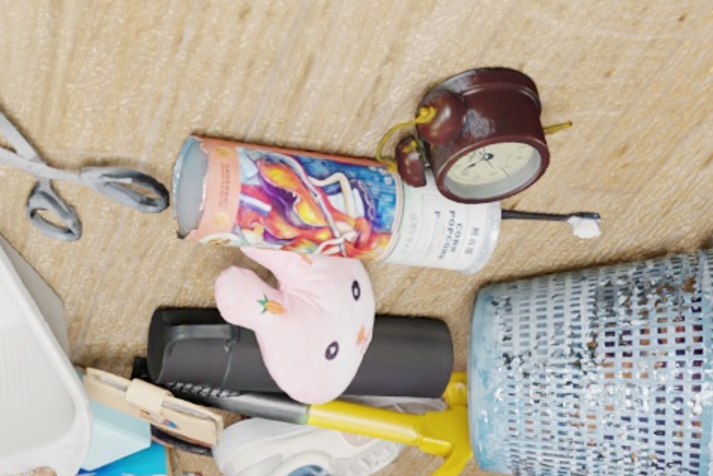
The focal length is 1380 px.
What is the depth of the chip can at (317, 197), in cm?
92.4
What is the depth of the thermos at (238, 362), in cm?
110.4
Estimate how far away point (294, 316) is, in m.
0.983
